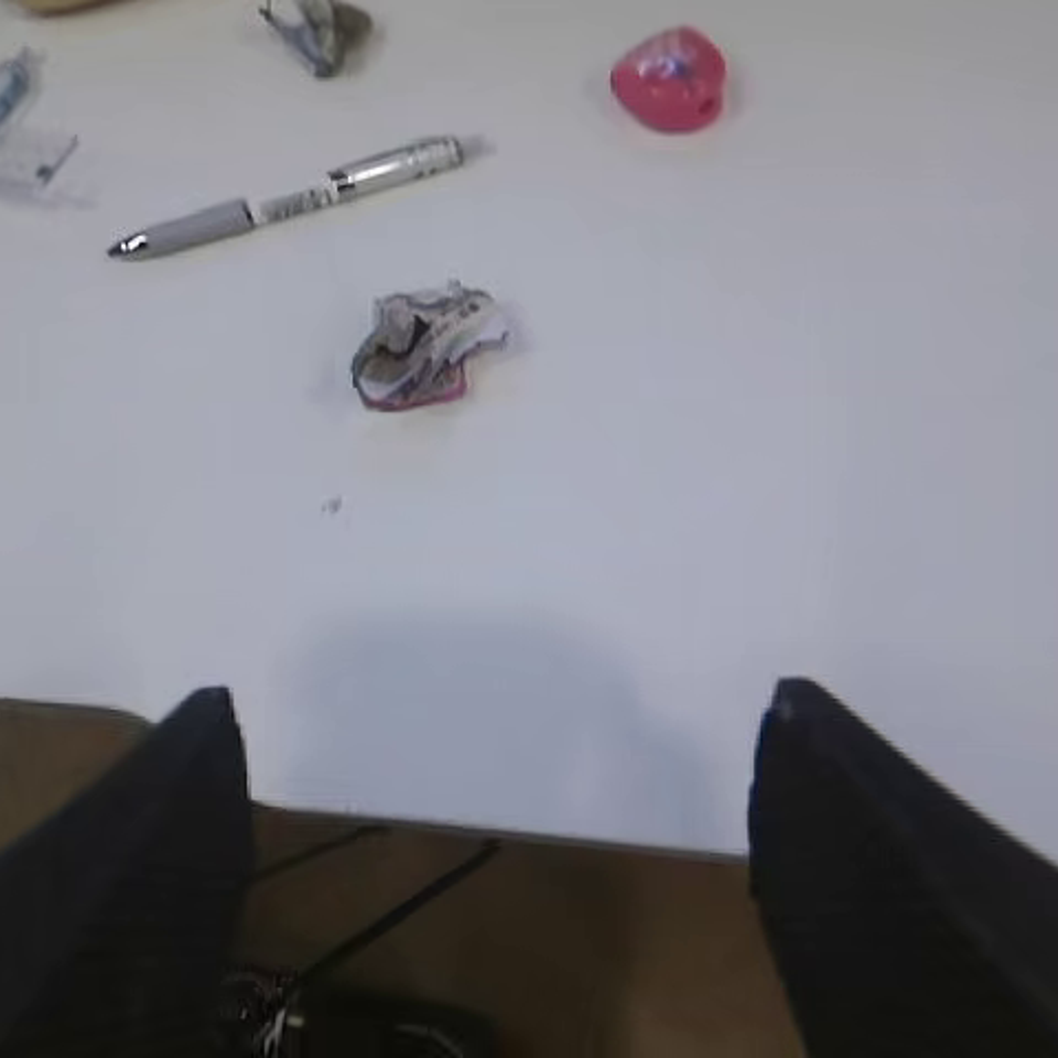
Find the true width of the crumpled paper. Measure in meters. No need to be exact.
Answer:
0.04 meters
Actual length of the crumpled paper, please. Measure in meters. No need to be exact.
Answer:
0.05 meters
